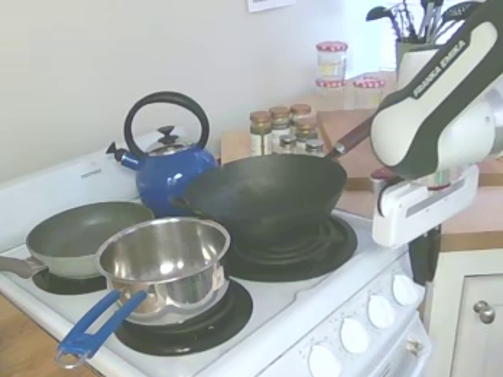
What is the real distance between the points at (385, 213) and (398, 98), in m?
0.182
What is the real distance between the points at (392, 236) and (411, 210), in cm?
4.7
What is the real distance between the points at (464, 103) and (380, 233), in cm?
25.5
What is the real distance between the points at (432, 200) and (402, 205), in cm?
7.2
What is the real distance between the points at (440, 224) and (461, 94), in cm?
32.6
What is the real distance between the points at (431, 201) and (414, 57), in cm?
20.3
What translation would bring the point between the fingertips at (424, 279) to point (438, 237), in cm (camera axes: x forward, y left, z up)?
-2.6, -1.1, 6.5
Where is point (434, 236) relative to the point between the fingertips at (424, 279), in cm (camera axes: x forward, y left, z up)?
-3.4, -0.2, 6.8
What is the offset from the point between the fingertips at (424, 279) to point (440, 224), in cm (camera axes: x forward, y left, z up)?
-3.2, -1.1, 8.5
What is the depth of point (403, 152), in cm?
61.2
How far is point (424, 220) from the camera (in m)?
0.772
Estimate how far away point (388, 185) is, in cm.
73.0
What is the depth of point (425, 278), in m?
0.827
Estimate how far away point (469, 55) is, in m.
0.521
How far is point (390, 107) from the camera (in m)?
0.623
